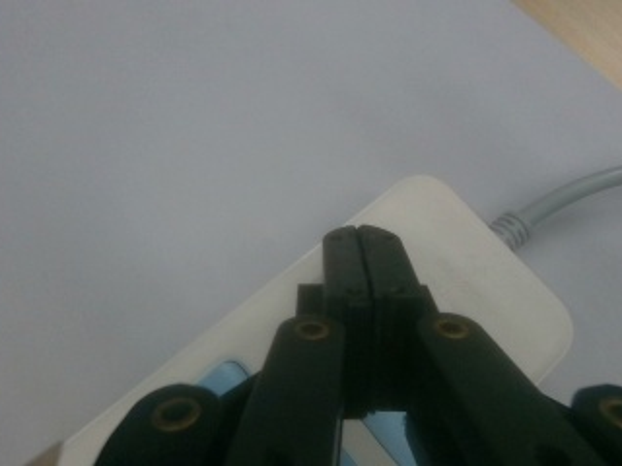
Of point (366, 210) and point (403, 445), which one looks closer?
point (403, 445)

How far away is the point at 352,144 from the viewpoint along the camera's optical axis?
175 mm

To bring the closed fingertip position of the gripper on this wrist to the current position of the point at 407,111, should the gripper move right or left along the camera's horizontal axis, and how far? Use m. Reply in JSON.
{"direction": "right", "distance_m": 0.030}

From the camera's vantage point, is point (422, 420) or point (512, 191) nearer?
point (422, 420)

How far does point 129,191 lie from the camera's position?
163mm

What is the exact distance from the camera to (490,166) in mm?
175

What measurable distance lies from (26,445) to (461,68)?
22.0 cm

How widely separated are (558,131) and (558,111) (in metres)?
0.010

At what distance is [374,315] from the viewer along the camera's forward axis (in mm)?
78

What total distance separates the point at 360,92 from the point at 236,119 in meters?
0.055

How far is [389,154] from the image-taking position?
17.4cm

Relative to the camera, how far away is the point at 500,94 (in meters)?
0.187

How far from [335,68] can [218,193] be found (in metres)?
0.077

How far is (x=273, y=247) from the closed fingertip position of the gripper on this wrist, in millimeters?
53

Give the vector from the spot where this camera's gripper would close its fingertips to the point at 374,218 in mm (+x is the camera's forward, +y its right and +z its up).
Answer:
(21, 9, 11)

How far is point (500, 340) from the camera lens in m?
0.121

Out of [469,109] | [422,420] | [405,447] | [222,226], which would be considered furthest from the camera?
[469,109]

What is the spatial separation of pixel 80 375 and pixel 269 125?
115 mm

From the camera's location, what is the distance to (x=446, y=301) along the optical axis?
0.124 m

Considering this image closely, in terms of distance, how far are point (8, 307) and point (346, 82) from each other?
0.156 m

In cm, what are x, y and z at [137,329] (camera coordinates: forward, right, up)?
(14.7, -6.0, -3.3)

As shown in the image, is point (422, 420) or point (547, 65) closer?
point (422, 420)

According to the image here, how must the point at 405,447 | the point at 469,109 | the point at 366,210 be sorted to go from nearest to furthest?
the point at 405,447 < the point at 366,210 < the point at 469,109

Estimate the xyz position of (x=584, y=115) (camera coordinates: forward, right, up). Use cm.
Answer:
(18.6, 12.3, 5.3)

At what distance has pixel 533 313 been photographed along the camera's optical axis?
0.124 meters

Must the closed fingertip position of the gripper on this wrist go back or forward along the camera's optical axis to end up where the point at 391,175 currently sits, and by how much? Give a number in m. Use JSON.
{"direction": "forward", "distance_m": 0.059}

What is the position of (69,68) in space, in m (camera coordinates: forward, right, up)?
(0.179, -0.102, 0.069)
